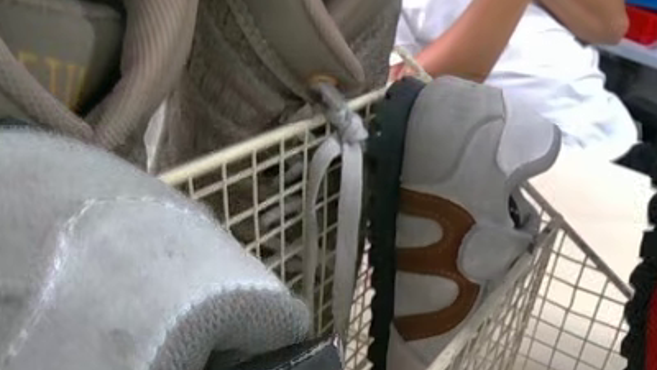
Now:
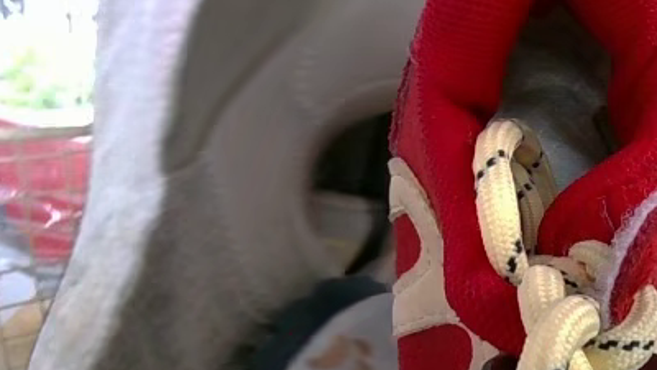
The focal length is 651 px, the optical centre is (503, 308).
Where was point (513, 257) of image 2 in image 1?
moved
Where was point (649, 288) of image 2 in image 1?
moved
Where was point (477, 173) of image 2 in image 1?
moved
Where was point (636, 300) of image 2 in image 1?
moved
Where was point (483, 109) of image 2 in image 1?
moved
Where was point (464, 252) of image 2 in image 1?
moved
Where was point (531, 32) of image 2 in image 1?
out of view
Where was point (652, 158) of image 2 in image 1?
moved
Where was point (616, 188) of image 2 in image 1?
moved
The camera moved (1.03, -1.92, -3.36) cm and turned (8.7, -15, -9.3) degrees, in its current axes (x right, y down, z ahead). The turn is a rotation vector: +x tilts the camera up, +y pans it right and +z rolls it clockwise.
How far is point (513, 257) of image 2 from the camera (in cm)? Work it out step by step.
In image 1: it moved, so can't triangulate
Depth ≈ 7.7 cm
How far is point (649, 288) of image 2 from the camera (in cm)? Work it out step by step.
In image 1: it moved, so can't triangulate
Depth ≈ 7.5 cm
